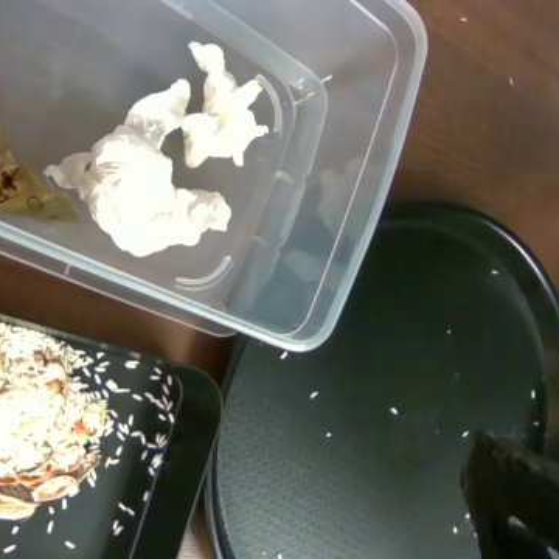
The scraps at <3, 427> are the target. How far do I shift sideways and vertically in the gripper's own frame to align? Shift 115 millimetres left and 115 millimetres down.
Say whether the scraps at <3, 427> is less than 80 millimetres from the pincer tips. no
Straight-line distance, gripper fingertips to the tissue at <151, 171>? That's about 189 millimetres.
